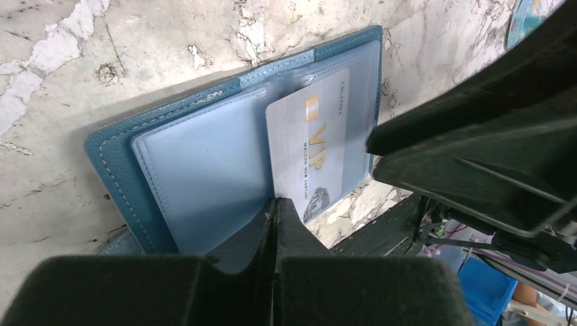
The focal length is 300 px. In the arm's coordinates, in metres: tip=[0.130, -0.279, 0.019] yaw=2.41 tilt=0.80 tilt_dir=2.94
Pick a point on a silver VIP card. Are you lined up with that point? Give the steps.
Silver VIP card: at (305, 115)
Spot straight below the gripper: (261, 193)
Offset right in the image ≈ 0.019 m
Offset up in the image ≈ 0.042 m
Image right, in the arm's axes = (cos(yaw), sin(yaw)) = (cos(2.41), sin(2.41)) = (-0.744, 0.668)
Image up, in the arm's axes = (-sin(yaw), cos(yaw)) = (-0.668, -0.744)
Move = offset right × image right + offset up × image up = 0.019 × (-0.744, 0.668) + 0.042 × (-0.668, -0.744) = (-0.042, -0.019) m
Goal = tip + move = (0.130, -0.279) + (-0.042, -0.019) = (0.088, -0.298) m
Length of the move = √((-0.042)² + (-0.019)²) = 0.046 m
Lined up (within 0.02 m)? 0.046 ≥ 0.02, so no
